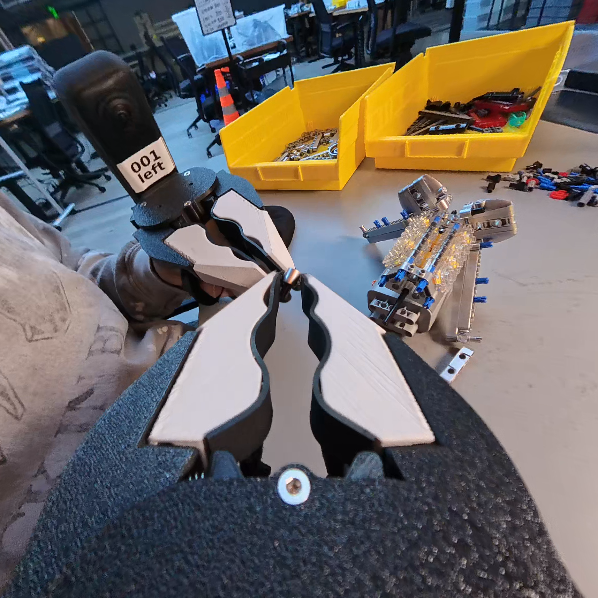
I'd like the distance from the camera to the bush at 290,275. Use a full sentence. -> The bush at 290,275 has a depth from the camera of 147 millimetres.
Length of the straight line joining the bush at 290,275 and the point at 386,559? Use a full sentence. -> The distance separating the bush at 290,275 and the point at 386,559 is roughly 119 millimetres.
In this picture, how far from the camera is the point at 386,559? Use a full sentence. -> The depth of the point at 386,559 is 42 millimetres.
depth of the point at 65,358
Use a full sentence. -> The point at 65,358 has a depth from the camera of 202 millimetres.
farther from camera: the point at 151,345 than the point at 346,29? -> no
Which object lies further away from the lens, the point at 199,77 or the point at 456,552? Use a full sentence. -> Comparing the point at 199,77 with the point at 456,552, the object at greater depth is the point at 199,77.
